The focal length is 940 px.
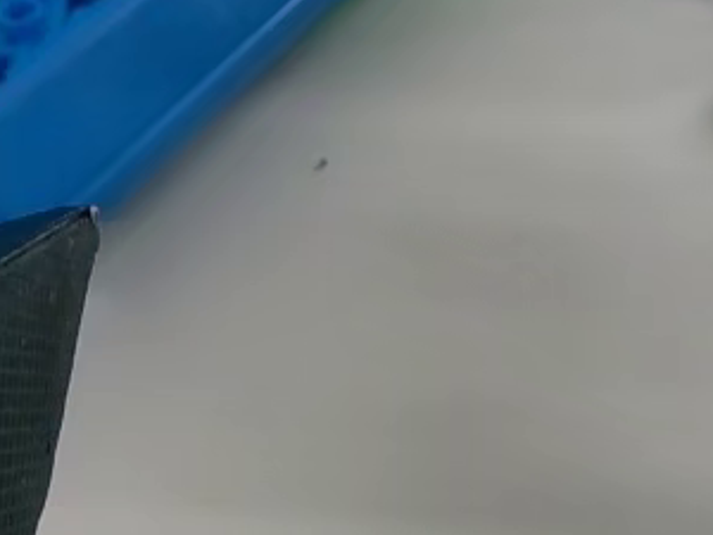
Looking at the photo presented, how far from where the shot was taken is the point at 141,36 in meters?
0.170

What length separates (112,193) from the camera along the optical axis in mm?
169

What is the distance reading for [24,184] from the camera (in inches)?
6.22

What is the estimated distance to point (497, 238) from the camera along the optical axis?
19.8 centimetres

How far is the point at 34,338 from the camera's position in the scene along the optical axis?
82 millimetres

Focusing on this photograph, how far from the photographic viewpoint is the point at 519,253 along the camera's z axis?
195mm
